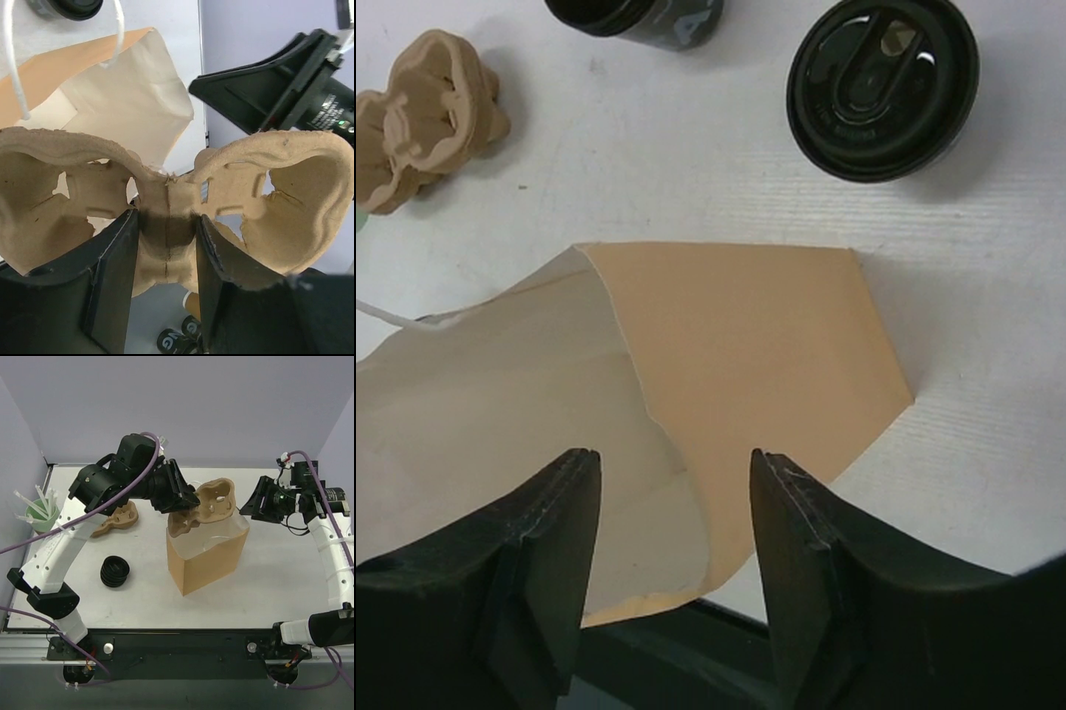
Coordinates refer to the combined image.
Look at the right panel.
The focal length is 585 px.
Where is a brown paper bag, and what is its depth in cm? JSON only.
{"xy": [754, 355], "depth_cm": 21.6}
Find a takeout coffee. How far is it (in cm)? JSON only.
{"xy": [885, 67], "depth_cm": 26.5}
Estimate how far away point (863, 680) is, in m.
0.062
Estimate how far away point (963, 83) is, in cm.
25.4
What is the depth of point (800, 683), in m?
0.089
